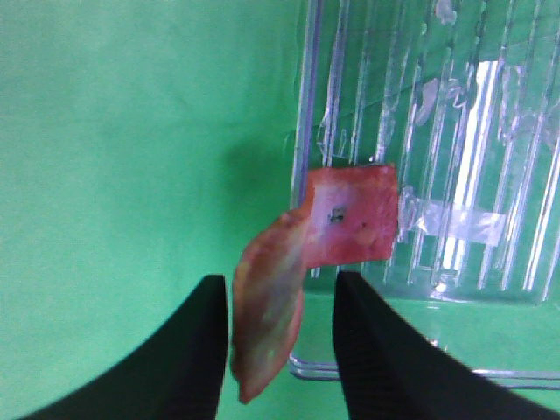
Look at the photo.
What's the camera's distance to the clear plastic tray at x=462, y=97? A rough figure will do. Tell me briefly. It's roughly 179 mm from the lens.
